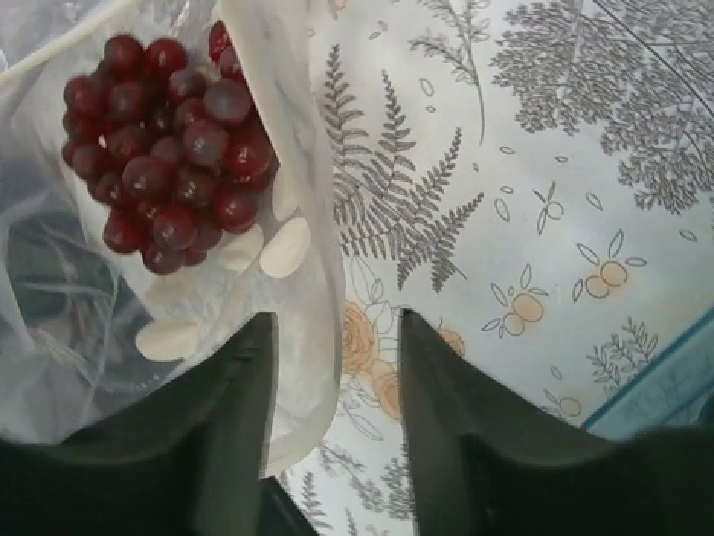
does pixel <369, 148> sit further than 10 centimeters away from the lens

Yes.

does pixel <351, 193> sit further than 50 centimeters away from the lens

No.

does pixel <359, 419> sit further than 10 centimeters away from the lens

Yes.

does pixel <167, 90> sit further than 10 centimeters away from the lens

Yes.

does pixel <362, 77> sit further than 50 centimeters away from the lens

No.

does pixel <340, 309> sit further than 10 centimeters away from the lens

Yes.

